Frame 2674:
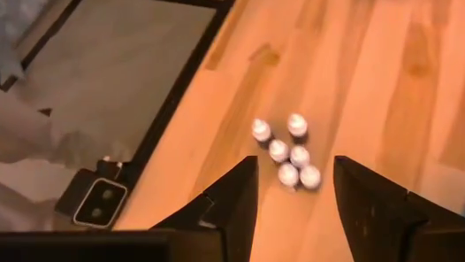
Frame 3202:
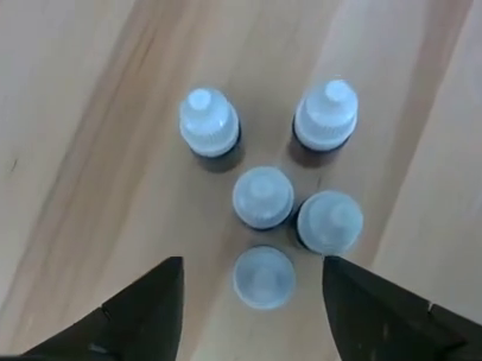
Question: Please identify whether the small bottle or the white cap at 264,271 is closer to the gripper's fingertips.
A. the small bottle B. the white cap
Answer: B

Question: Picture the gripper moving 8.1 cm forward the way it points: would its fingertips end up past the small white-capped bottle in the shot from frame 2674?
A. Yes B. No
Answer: B

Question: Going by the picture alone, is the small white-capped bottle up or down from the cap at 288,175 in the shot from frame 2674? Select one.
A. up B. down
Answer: A

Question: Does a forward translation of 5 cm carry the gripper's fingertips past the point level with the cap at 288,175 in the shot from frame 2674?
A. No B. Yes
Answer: A

